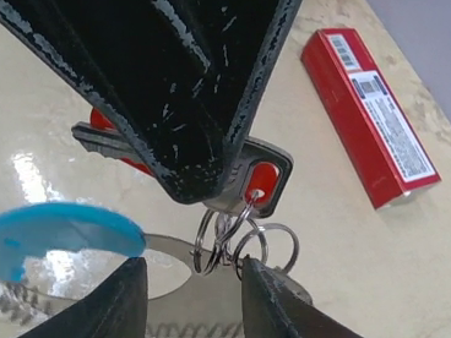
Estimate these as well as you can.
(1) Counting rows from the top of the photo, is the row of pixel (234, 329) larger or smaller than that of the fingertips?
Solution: The row number is larger for pixel (234, 329).
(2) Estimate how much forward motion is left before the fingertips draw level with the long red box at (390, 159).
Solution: Something like 23.2 centimeters.
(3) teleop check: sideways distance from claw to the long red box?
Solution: About 17.6 centimeters right, I think.
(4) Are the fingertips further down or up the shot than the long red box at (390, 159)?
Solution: The fingertips are further down in the shot.
